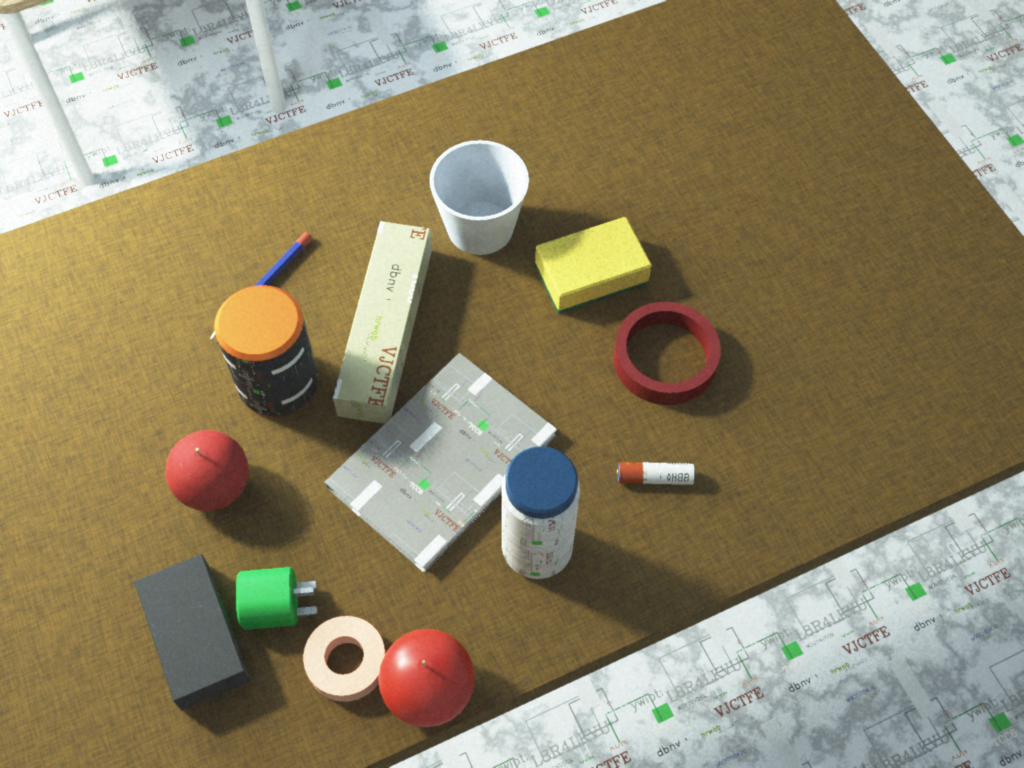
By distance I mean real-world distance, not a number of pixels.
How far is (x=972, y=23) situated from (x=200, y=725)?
7.103 feet

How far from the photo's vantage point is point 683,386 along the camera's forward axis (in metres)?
1.138

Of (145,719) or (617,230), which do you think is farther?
(617,230)

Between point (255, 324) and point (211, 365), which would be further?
point (211, 365)

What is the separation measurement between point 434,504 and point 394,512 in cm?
3.5

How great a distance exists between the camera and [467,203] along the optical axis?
4.121 feet

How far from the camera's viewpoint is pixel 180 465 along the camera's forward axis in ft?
3.475

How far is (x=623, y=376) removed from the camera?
1155mm

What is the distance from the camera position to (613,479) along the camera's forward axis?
1.120 meters

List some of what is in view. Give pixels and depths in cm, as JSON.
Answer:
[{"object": "book", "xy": [438, 461], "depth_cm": 111.4}]

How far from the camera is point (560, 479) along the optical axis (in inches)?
37.86

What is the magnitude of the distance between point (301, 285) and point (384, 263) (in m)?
0.090

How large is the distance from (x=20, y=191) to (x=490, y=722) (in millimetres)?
1300

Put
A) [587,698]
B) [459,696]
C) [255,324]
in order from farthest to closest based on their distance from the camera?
[587,698] → [255,324] → [459,696]

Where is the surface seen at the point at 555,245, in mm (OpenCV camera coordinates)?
(41, -130, 1198)

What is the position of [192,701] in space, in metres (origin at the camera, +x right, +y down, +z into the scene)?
(-0.254, 0.253, 1.014)

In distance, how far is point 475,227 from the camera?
1.175 meters

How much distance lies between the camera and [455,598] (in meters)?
1.068
